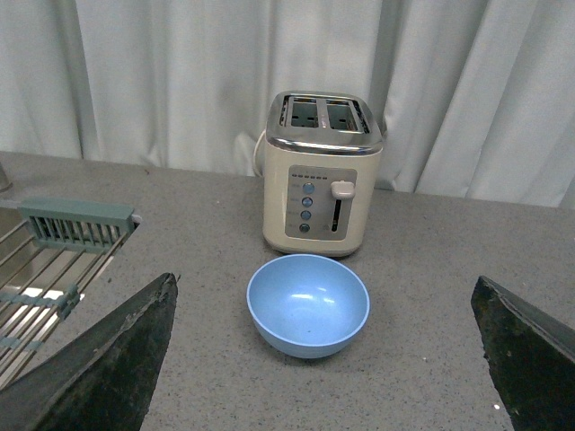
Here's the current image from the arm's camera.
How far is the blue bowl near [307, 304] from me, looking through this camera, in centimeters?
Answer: About 44.9 centimeters
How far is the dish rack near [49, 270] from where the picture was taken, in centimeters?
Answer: About 56.9 centimeters
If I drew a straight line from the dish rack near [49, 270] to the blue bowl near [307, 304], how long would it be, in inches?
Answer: About 16.7 inches
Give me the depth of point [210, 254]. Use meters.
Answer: About 0.527 meters
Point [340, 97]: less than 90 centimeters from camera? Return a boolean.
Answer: True
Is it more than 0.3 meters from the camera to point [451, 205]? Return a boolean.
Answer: True
